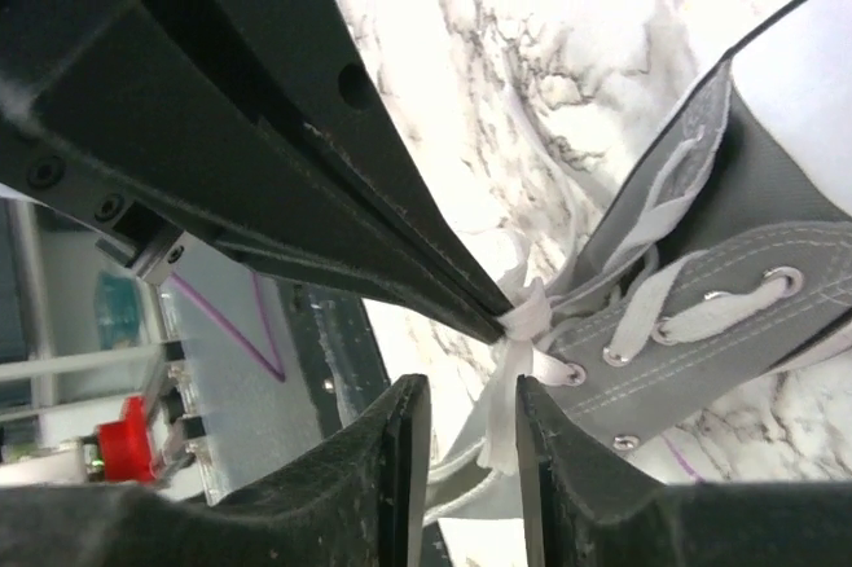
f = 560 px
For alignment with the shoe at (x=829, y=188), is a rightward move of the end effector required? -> Yes.
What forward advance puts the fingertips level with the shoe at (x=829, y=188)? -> Roughly 24 millimeters.
